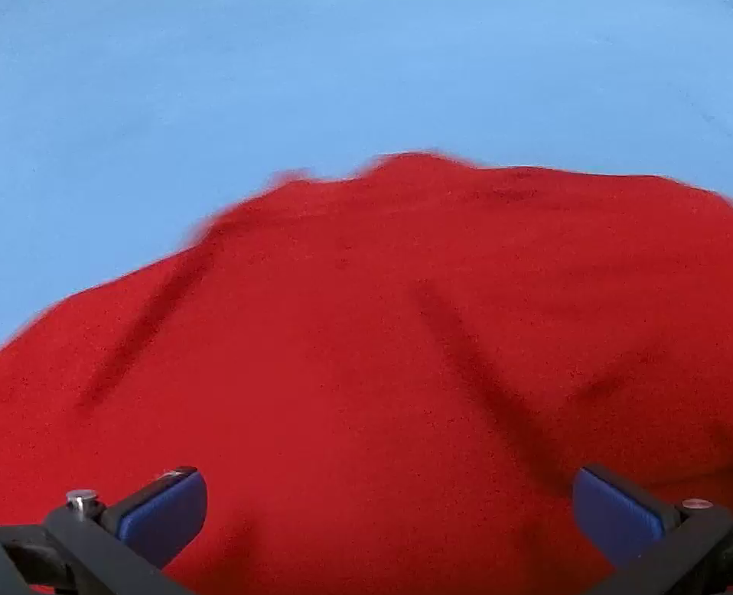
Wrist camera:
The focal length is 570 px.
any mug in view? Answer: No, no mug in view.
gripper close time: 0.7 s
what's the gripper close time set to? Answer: 0.7 s
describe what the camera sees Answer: A wrinkled red cloth lies on a plain light blue surface, with two blue-padded gripper fingers at the bottom corners.
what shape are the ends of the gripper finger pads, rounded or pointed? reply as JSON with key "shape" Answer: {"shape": "rounded"}
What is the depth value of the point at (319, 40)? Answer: 41.0 cm.
